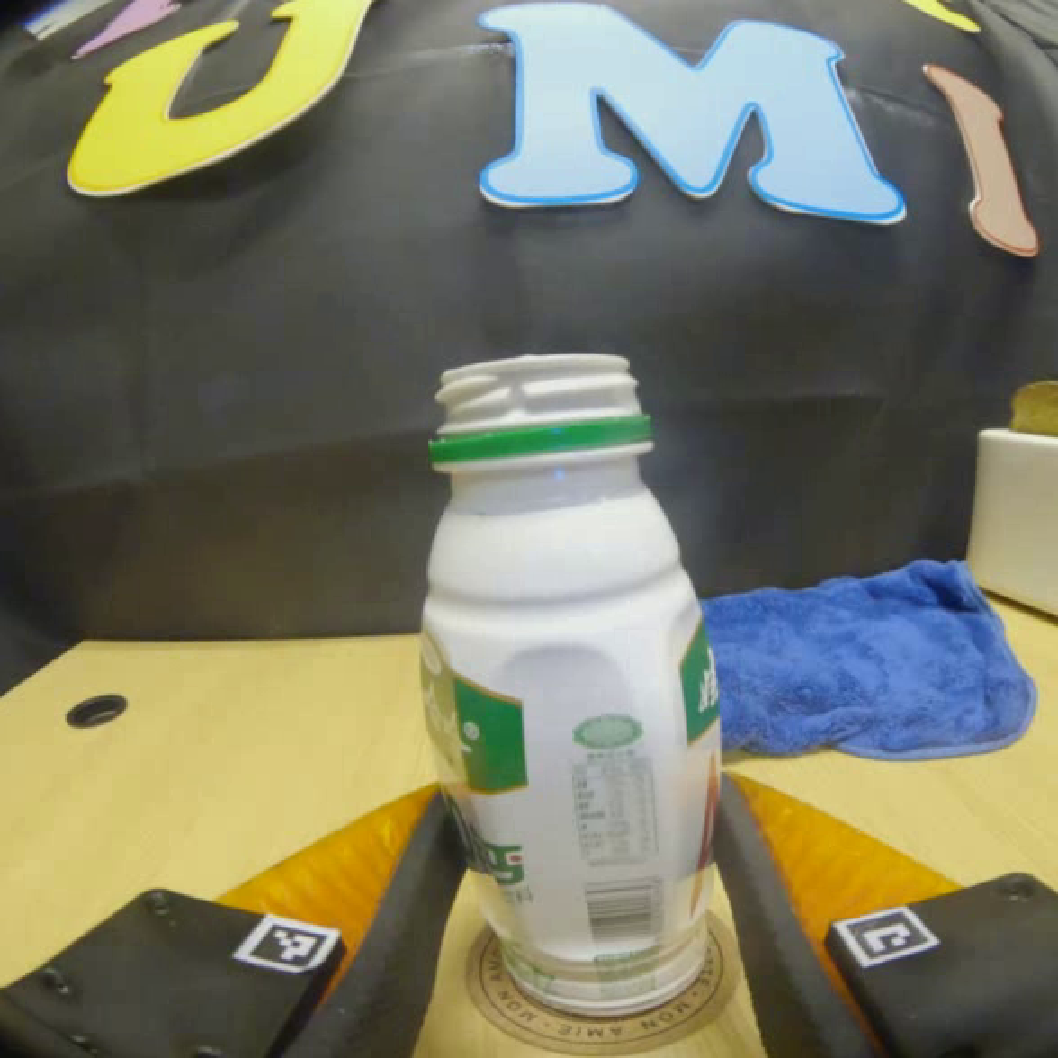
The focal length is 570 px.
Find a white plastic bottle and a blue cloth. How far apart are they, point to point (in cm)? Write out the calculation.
White plastic bottle: at (567, 666), depth ≈ 8.6 cm
Blue cloth: at (871, 670), depth ≈ 28.4 cm
Offset in the image plane ≈ 18.1 cm
Depth offset = 28.4 − 8.6 = 19.8 cm
Total distance = √(offset in the image plane² + depth offset²) = √(18.1² + 19.8²) = 26.8 cm
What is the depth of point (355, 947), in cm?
6.8
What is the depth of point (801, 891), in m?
0.08
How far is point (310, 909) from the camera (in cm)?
7.6
